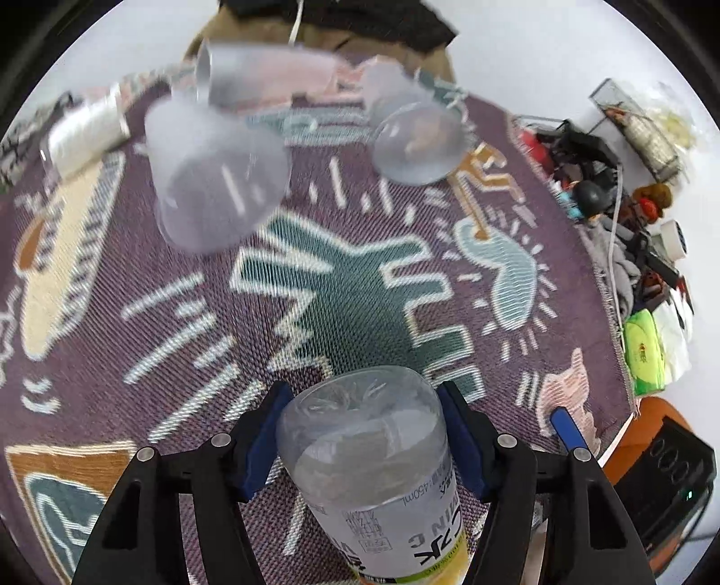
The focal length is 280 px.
closer: pixel (307, 435) or pixel (209, 286): Pixel (307, 435)
closer: pixel (496, 318) or pixel (344, 298): Pixel (344, 298)
closer: pixel (203, 339) or pixel (419, 141): Pixel (203, 339)
pixel (517, 365) depth estimate: 211 millimetres
